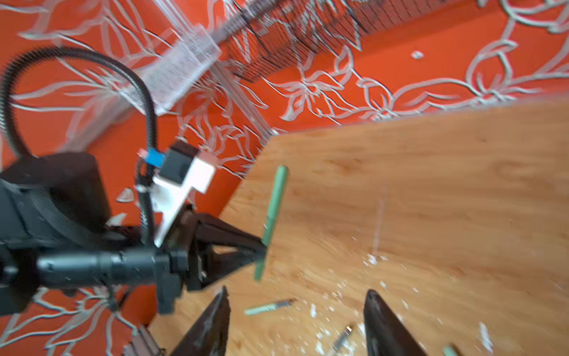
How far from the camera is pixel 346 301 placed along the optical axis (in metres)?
0.423

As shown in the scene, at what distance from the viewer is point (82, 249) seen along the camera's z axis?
9.46 inches

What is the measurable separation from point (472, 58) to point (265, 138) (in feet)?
2.406

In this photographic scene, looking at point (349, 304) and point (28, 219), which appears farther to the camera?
point (349, 304)

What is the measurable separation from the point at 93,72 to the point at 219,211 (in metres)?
0.523

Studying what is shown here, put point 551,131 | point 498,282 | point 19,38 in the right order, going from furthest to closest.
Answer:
point 19,38 > point 551,131 > point 498,282

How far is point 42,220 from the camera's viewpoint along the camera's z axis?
212mm

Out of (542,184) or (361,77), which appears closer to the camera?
(542,184)

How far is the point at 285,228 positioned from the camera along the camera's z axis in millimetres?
619

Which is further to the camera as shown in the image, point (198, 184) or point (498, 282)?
point (498, 282)

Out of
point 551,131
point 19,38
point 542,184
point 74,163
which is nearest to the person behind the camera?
point 74,163

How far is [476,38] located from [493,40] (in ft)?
0.091

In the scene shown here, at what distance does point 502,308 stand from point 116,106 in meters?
0.888

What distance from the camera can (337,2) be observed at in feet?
1.625

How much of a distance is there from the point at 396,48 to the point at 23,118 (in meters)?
0.852

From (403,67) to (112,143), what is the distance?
77.4cm

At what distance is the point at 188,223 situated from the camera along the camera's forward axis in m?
0.264

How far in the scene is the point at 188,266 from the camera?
0.235 meters

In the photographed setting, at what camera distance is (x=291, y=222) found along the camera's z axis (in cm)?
62.2

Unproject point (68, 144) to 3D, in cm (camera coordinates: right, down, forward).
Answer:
(-52.0, -7.6, 60.3)

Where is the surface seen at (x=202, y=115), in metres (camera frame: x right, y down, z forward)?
(-0.287, -0.207, 0.847)

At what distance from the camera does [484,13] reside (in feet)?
1.298

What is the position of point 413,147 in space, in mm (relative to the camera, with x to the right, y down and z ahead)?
(297, -66, 532)
